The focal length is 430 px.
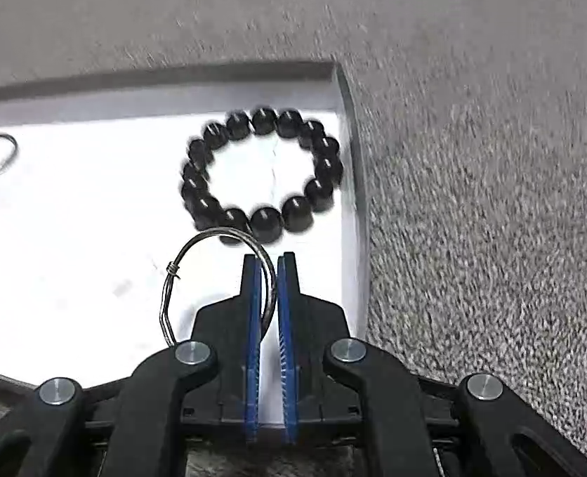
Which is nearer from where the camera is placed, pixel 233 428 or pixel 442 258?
pixel 233 428

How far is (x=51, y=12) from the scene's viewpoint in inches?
16.11

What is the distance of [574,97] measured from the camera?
24.2 centimetres

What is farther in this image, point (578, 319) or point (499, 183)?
point (499, 183)

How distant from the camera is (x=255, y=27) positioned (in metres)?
0.326

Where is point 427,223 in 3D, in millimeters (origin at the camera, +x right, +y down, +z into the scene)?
(62, -6, 193)

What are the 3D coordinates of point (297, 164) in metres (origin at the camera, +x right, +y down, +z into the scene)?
(0.002, -0.038, 0.222)

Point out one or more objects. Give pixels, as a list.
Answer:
- stiff wire ring (216,272)

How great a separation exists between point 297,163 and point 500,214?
0.351ft

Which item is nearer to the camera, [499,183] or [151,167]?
[499,183]

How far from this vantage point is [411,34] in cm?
30.3

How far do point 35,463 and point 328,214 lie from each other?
0.541 ft

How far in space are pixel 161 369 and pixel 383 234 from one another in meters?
0.134

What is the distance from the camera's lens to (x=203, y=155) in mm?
220

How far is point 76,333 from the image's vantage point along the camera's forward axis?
6.70 inches

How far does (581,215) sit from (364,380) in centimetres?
17.2

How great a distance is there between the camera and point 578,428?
0.125 metres

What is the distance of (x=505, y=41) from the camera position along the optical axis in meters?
0.291
